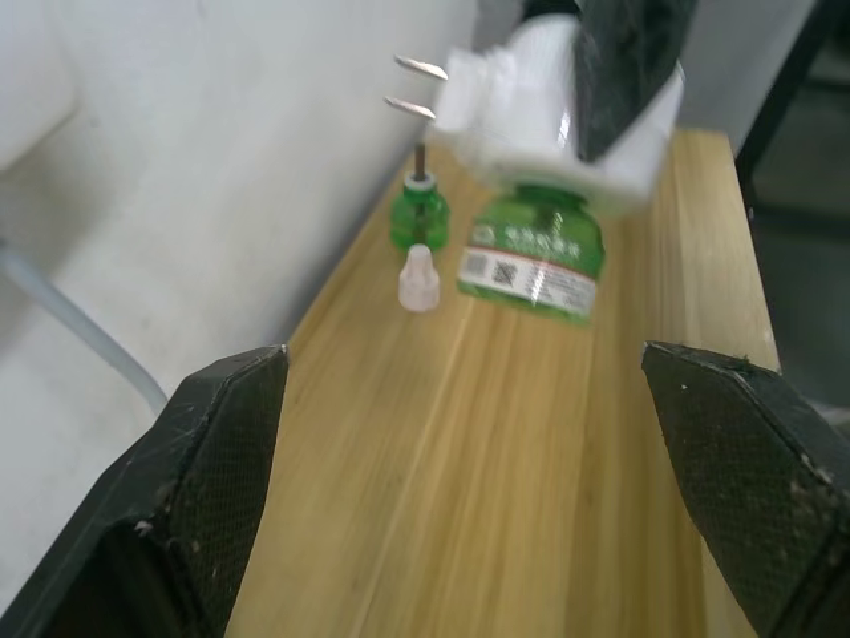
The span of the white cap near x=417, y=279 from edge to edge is 22 millimeters.
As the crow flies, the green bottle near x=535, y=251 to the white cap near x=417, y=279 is 164 millimeters.
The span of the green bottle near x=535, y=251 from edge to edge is 37 millimeters.
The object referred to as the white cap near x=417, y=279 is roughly 39 millimeters long.
